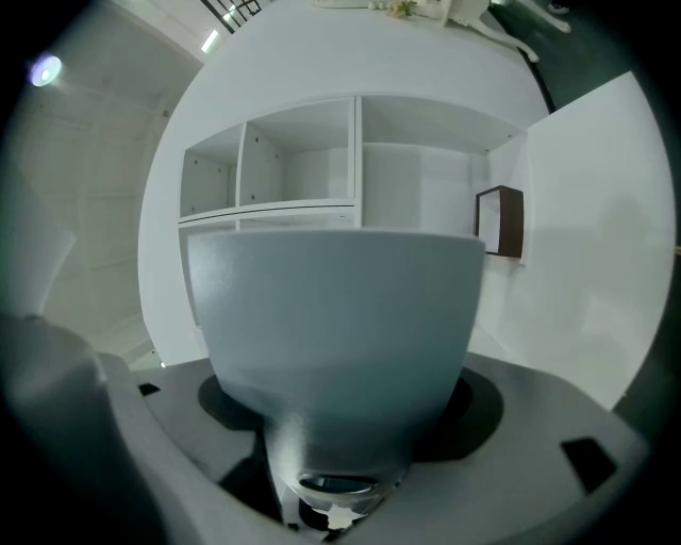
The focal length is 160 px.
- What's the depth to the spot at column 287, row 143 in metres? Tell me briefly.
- 0.471 m.
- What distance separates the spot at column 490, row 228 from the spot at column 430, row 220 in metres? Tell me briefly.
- They're about 0.210 m apart.
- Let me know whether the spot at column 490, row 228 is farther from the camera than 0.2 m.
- Yes
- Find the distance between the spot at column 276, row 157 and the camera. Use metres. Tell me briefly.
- 0.501 m, roughly.
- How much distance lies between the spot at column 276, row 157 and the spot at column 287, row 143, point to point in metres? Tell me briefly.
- Looks like 0.068 m.
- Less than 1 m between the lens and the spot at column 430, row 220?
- Yes
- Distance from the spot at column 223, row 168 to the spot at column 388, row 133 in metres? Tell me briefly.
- That's roughly 0.705 m.
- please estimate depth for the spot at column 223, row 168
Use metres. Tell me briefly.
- 0.563 m or so.
